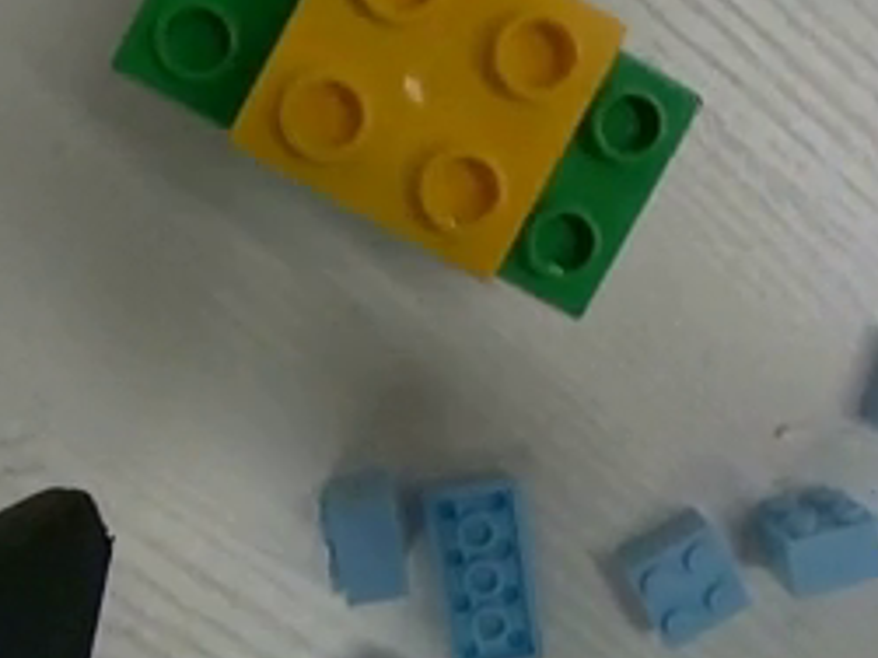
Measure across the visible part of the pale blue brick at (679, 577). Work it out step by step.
True size ≈ 1.8 cm
Edge pixels: (653, 530), (707, 628)
Size in the image = √((707 - 653)² + (628 - 530)²) = 112 px
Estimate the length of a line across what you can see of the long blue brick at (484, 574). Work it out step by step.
True size ≈ 1.4 cm
Edge pixels: (441, 579), (528, 570)
Size in the image = √((528 - 441)² + (579 - 570)²) = 87 px
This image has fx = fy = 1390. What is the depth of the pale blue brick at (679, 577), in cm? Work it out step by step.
Distance from the camera = focal length · true size / size in the image = 1390 · 1.8 / 112 = 22.3 cm
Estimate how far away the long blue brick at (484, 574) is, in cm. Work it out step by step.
Distance from the camera = focal length · true size / size in the image = 1390 · 1.4 / 87 = 22.4 cm
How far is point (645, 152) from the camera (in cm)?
16.5
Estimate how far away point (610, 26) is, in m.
0.145
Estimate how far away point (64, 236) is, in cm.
20.4
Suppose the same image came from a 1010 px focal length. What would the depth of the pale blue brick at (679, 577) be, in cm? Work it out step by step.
Distance from the camera = focal length · true size / size in the image = 1010 · 1.8 / 112 = 16.2 cm
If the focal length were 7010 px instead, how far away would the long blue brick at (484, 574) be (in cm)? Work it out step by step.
Distance from the camera = focal length · true size / size in the image = 7010 · 1.4 / 87 = 112.8 cm
